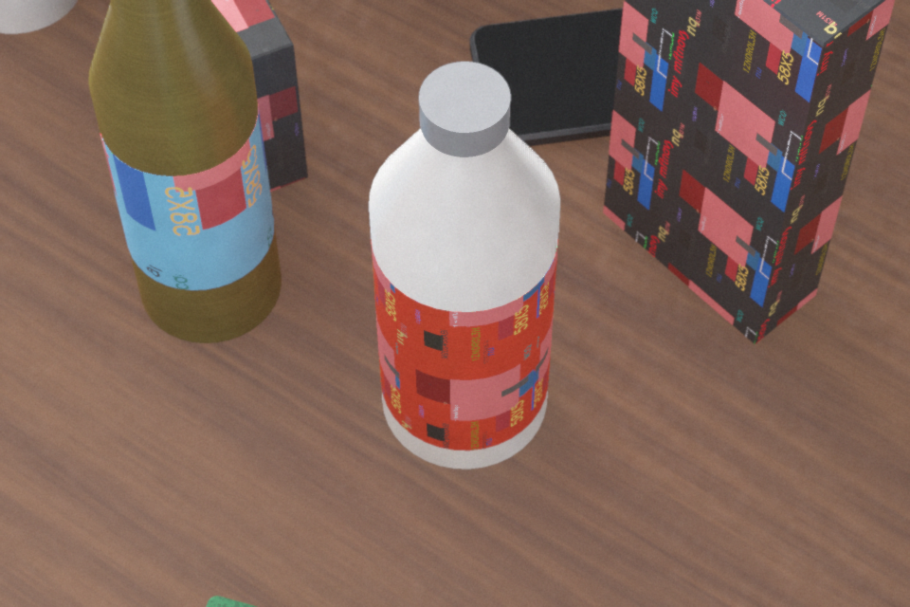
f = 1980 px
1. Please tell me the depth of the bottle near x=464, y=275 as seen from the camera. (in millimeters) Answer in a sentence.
I'd estimate 677 millimetres.
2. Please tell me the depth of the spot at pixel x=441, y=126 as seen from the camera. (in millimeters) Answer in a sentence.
I'd estimate 641 millimetres.
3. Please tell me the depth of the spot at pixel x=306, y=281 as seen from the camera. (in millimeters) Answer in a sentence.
I'd estimate 840 millimetres.
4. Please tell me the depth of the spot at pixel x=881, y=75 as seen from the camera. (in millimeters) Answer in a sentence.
I'd estimate 901 millimetres.
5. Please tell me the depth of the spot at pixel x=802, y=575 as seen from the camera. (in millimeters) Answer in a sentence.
I'd estimate 763 millimetres.
